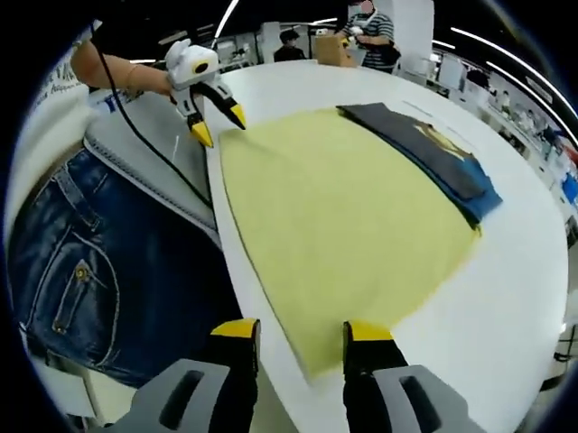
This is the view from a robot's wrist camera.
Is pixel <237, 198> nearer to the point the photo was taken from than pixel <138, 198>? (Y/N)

N.

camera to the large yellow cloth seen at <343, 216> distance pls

17.9 centimetres.

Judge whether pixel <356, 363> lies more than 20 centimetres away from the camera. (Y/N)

N.

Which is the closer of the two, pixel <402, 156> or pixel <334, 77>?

Pixel <402, 156>.

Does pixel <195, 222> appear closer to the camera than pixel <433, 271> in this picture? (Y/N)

N.

